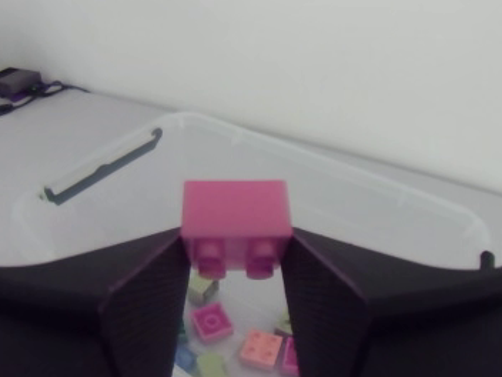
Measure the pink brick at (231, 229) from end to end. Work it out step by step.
Real span ≈ 3.3 cm
Endpoints: (181, 230), (291, 229)
Span in pixels = √((291 − 181)² + (230 − 229)²) = 110 px
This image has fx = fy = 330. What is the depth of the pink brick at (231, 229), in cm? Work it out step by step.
Distance = focal length × real span ÷ span in pixels = 330 × 3.3 ÷ 110 = 9.9 cm
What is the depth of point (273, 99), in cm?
60.3
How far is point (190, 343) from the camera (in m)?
0.27
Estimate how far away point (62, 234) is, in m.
0.22
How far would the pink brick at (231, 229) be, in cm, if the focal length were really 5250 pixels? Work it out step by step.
Distance = focal length × real span ÷ span in pixels = 5250 × 3.3 ÷ 110 = 157.5 cm
